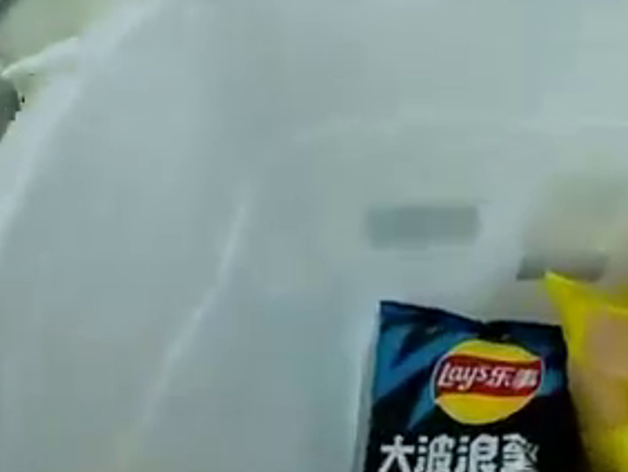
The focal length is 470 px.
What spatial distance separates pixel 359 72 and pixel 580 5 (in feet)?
0.24

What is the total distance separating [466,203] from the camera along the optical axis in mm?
196

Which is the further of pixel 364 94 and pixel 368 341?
pixel 368 341

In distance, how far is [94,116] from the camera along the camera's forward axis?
9.4cm

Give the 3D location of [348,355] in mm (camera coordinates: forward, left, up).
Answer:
(262, -18, -68)

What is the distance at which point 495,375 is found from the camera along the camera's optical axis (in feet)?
0.65

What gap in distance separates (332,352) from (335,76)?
161 mm

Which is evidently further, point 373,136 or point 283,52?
point 373,136

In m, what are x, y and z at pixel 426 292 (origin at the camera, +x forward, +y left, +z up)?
(0.257, -0.063, -0.032)

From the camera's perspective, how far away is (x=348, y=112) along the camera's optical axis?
163mm

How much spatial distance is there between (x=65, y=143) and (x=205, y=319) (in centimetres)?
7.0

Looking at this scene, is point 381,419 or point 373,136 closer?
point 373,136

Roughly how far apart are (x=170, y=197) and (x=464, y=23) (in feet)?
0.32

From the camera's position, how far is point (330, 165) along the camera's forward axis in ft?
0.61

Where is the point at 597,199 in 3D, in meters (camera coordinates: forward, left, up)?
(0.175, -0.120, 0.019)

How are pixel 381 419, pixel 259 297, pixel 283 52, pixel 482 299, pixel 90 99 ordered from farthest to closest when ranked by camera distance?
1. pixel 482 299
2. pixel 381 419
3. pixel 259 297
4. pixel 283 52
5. pixel 90 99

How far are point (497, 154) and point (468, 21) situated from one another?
61mm

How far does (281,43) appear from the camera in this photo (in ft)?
0.46

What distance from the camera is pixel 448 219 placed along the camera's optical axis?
0.21 metres

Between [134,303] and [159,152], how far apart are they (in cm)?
3.8

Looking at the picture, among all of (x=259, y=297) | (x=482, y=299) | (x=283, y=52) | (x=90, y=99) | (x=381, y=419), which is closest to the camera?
(x=90, y=99)

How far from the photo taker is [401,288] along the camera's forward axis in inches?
10.23

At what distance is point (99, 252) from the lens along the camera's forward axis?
9.8 cm
